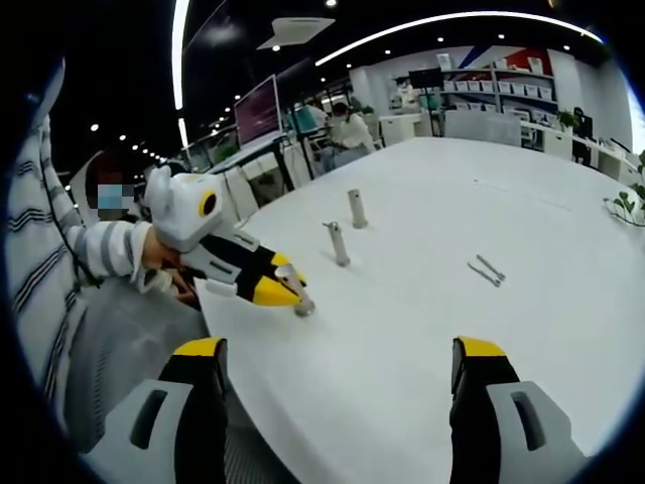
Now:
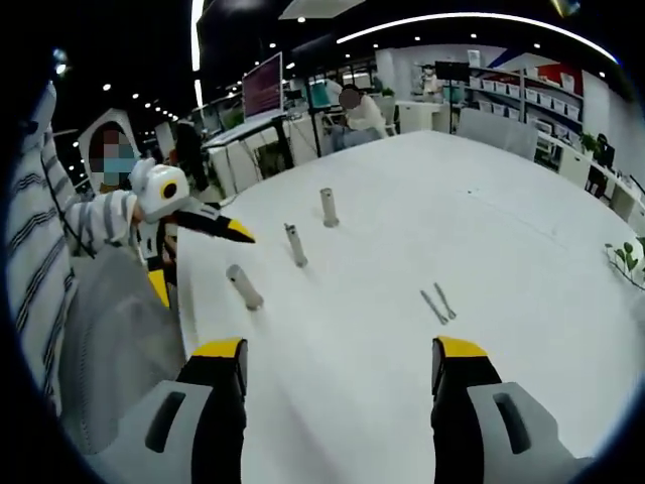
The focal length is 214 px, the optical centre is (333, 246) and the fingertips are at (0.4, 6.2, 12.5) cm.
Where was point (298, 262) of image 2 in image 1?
[340, 263]
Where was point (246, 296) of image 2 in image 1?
[296, 303]
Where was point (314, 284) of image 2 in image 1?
[361, 280]
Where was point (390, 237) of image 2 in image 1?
[421, 227]
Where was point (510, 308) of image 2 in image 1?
[544, 263]
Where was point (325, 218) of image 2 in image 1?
[353, 220]
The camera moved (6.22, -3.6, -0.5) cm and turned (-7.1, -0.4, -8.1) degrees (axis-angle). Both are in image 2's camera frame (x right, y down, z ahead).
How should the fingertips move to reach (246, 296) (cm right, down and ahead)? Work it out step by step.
In image 1: (296, 303)
Lens distortion: too large to triangulate
Depth by eye ~ 23.7 cm
Right of the camera ~ -10.4 cm
Down from the camera ~ 6.0 cm
From the fingertips = (right, down, depth) - fingertips = (-10.4, 6.0, 23.7) - (0.4, 6.2, 12.5) = (-10.8, -0.2, 11.2) cm
Would closing now pinch that exact spot? no
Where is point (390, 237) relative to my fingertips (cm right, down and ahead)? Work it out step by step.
In image 1: (421, 227)
Lens distortion: too large to triangulate
Depth by eye ~ 32.2 cm
Right of the camera ~ 8.9 cm
Down from the camera ~ -1.4 cm
From the fingertips = (right, down, depth) - fingertips = (8.9, -1.4, 32.2) - (0.4, 6.2, 12.5) = (8.5, -7.6, 19.7) cm
Would closing now pinch that exact spot? no
